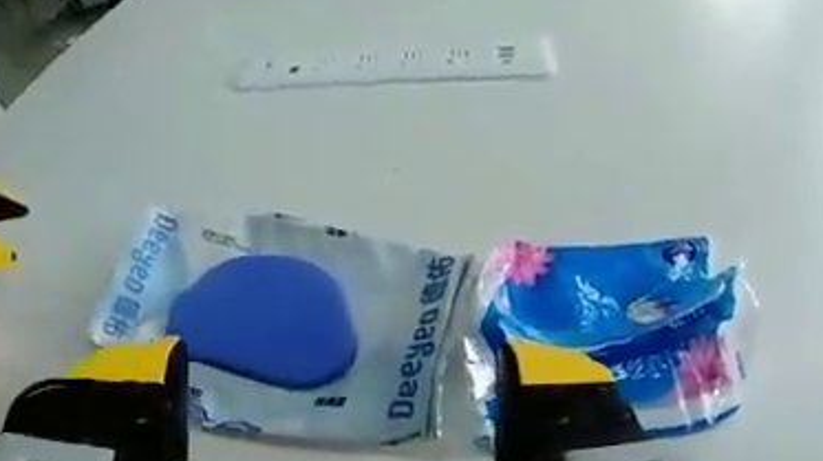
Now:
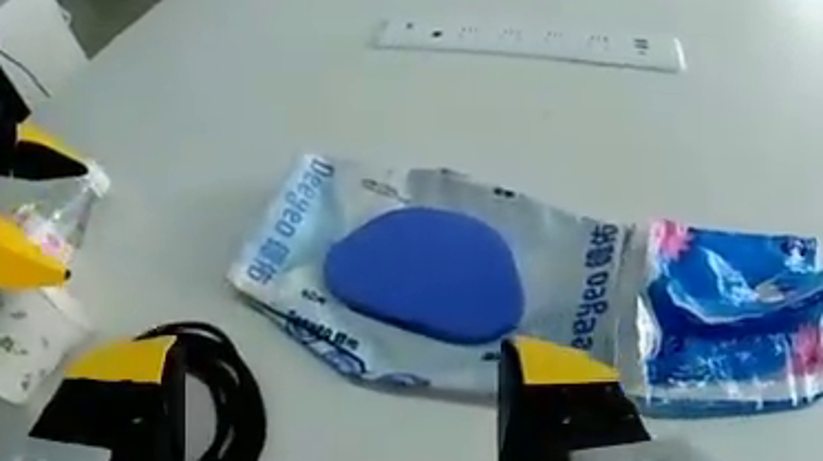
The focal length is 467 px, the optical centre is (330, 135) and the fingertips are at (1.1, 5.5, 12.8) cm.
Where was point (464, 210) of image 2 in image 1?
[299, 254]
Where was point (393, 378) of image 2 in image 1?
[229, 425]
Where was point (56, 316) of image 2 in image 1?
out of view
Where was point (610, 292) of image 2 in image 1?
[439, 331]
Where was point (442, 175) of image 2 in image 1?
[276, 219]
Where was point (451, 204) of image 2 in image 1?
[286, 248]
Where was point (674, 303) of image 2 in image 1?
[518, 336]
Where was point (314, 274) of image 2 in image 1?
[161, 327]
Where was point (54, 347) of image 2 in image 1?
out of view
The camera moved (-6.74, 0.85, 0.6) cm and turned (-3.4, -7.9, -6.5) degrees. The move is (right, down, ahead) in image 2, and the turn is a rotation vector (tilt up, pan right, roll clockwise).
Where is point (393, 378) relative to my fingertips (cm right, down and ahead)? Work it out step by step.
Match in image 1: (229, 425)
Lens distortion: too large to triangulate
Depth ≈ 19.9 cm
Right of the camera ≈ 3.0 cm
Down from the camera ≈ 11.6 cm
Offset = (right, down, depth) − fingertips = (3.0, 11.6, 19.9) − (1.1, 5.5, 12.8) = (1.9, 6.1, 7.1) cm
Between the fingers? no
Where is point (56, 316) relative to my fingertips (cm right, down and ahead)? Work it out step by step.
Match in image 1: out of view, so can't triangulate
Depth ≈ 22.9 cm
Right of the camera ≈ -16.5 cm
Down from the camera ≈ 10.9 cm
Offset = (right, down, depth) − fingertips = (-16.5, 10.9, 22.9) − (1.1, 5.5, 12.8) = (-17.6, 5.4, 10.1) cm
Between the fingers? no
